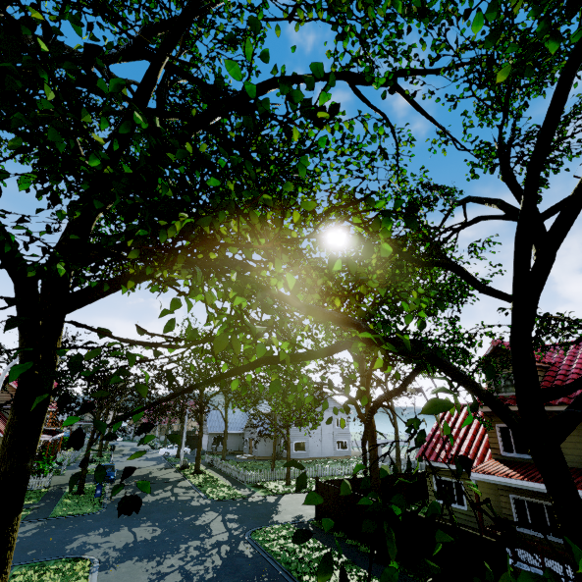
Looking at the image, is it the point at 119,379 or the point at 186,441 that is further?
the point at 186,441

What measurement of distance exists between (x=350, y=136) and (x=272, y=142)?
2286 mm

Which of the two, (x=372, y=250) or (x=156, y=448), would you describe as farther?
(x=156, y=448)

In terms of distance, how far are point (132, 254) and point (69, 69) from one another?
1960 mm

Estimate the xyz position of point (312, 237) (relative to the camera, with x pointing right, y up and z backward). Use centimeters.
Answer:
(23, 57, -333)

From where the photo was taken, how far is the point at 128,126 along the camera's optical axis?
2.76 m

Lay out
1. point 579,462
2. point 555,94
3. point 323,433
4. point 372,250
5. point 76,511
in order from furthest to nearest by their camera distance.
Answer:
1. point 323,433
2. point 76,511
3. point 579,462
4. point 555,94
5. point 372,250

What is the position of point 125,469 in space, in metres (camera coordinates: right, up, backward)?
(-1.27, -1.37, -2.37)

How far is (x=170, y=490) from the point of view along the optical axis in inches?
1027

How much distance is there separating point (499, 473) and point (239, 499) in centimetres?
1830

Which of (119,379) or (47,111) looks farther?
(47,111)

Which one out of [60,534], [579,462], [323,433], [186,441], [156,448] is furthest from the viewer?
[156,448]

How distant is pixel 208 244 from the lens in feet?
14.4

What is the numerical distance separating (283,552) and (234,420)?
131 ft

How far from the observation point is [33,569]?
12.3 m

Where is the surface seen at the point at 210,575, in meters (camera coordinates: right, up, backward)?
(-3.19, -11.30, -12.17)

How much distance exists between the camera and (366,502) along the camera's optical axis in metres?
2.33

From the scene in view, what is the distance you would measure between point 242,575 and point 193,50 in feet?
73.7

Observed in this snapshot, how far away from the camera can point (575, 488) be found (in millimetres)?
6106

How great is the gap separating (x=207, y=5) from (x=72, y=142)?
8583mm

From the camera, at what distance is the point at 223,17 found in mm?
8172

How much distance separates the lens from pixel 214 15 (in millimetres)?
9434

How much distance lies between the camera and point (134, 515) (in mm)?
19329
